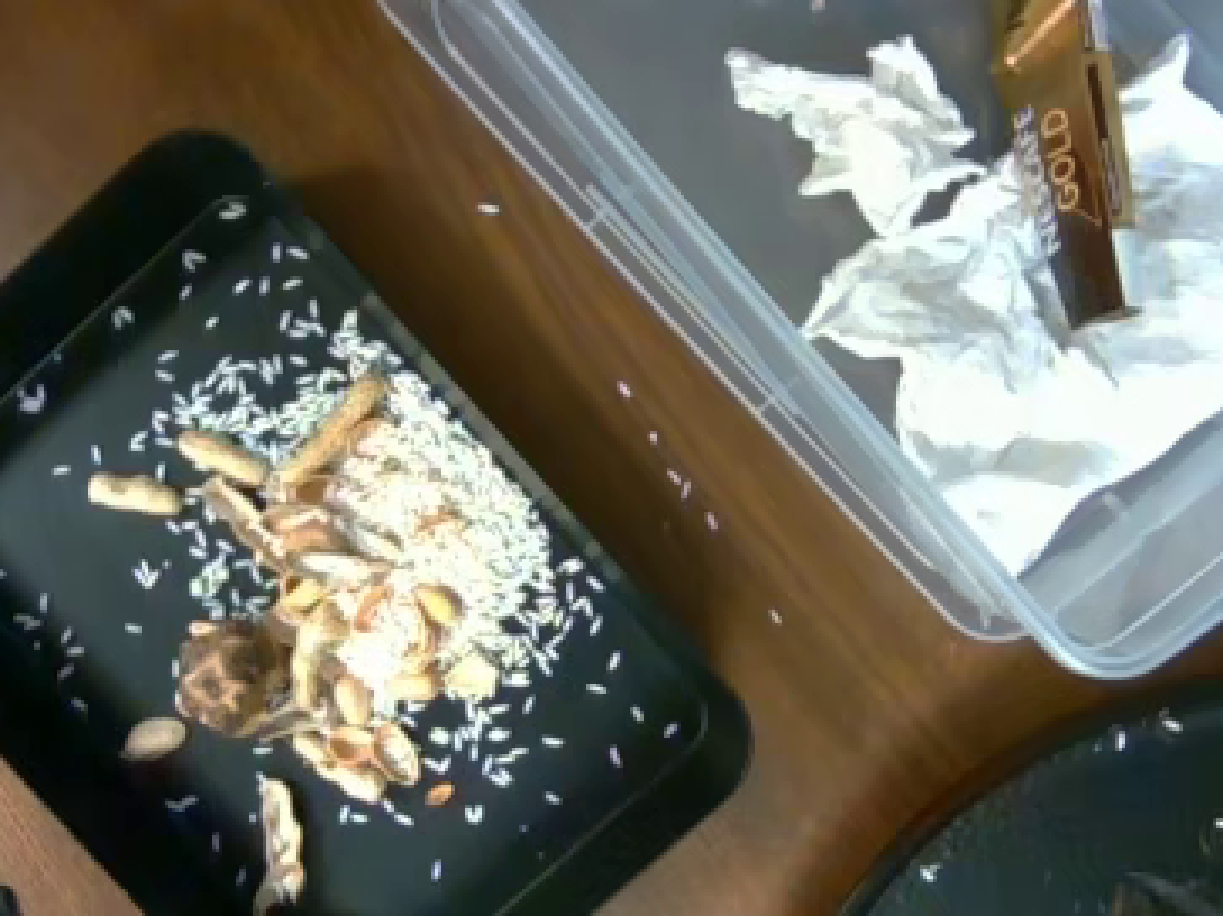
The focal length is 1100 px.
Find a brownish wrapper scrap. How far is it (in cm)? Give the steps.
Position in the image: (1056, 79)
Edge pixels: (1014, 141), (1119, 120)
Apparent size = √((1119 − 1014)² + (141 − 120)²) = 107 px
Real size ≈ 3.1 cm
Distance from the camera = focal length × real size ÷ apparent size = 1100 × 3.1 ÷ 107 = 31.9 cm
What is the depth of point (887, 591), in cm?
38.1
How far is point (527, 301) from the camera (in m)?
0.377
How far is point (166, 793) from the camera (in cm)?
37.4
